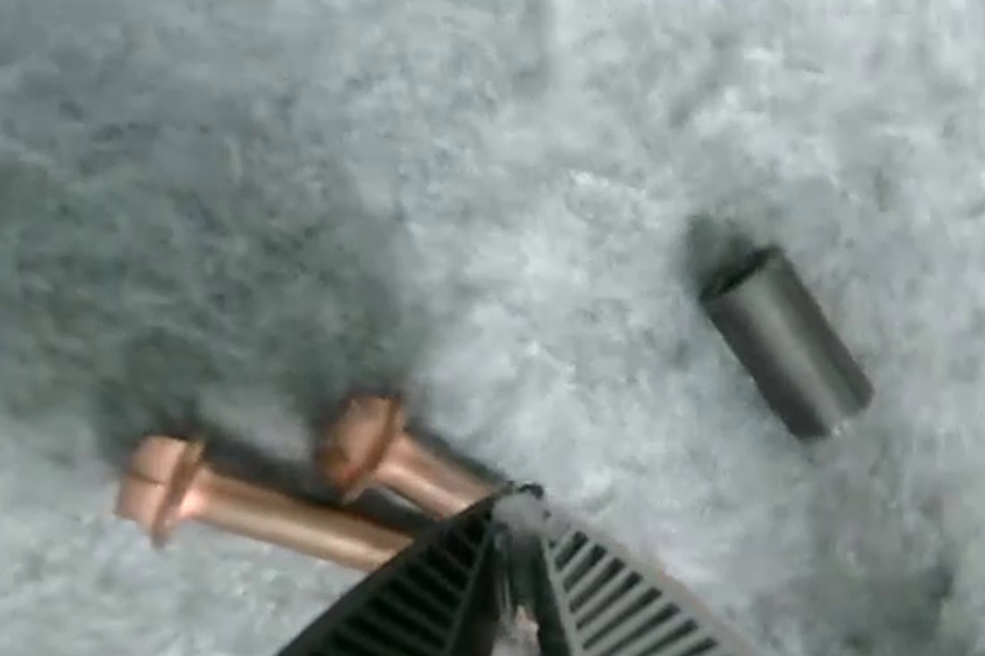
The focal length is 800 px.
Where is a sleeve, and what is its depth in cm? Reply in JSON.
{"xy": [787, 342], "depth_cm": 14.4}
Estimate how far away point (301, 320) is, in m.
0.136
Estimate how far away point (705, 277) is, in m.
0.153
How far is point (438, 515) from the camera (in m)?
0.142
